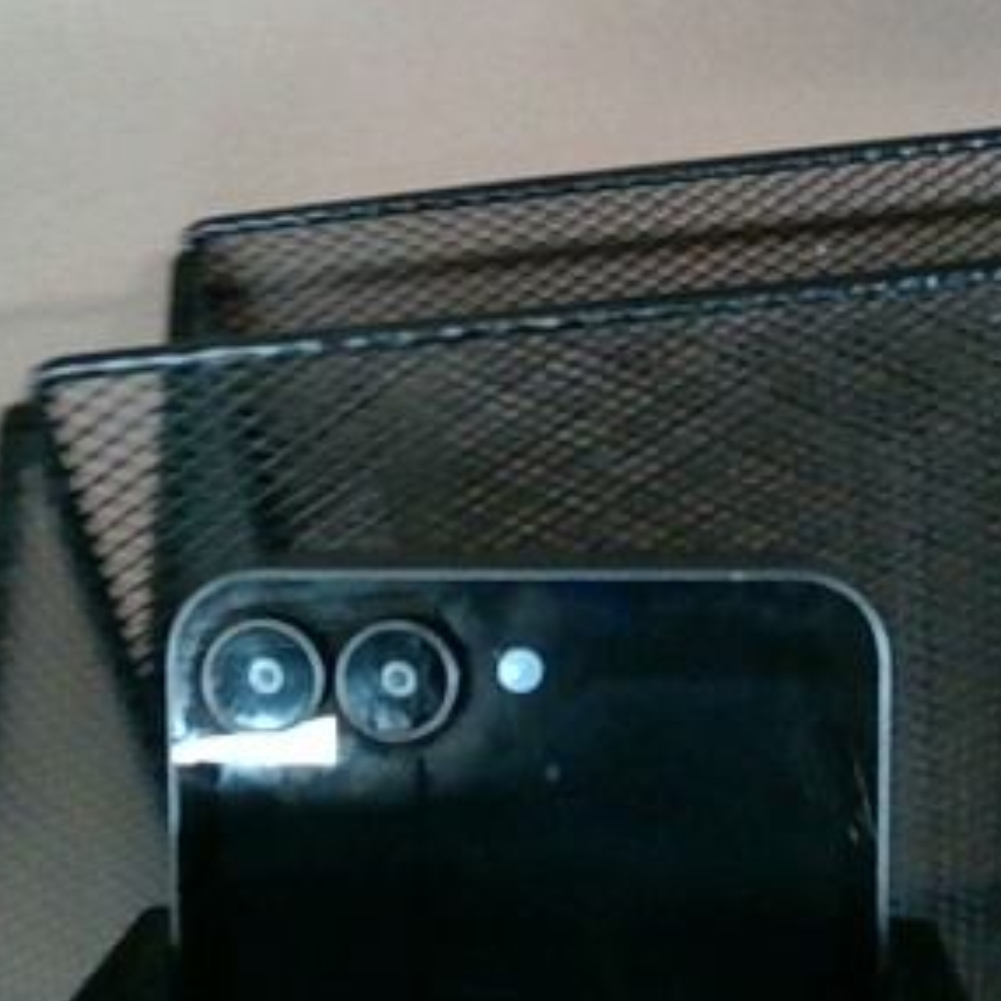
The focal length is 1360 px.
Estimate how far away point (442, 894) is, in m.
0.138
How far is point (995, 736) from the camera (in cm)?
27.8
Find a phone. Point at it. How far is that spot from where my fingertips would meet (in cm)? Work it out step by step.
Where the fingertips would meet: pixel (549, 967), depth ≈ 16.4 cm
Phone: pixel (533, 838), depth ≈ 13.8 cm
Ahead = object depth - fingertip depth = 13.8 - 16.4 = -2.6 cm
Right of the fingertips ≈ 0.0 cm
Down from the fingertips ≈ -2.3 cm
Total distance = √(ahead² + right² + down²) = √((-2.6)² + 0.0² + (-2.3)²) = 3.5 cm
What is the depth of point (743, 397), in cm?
24.3
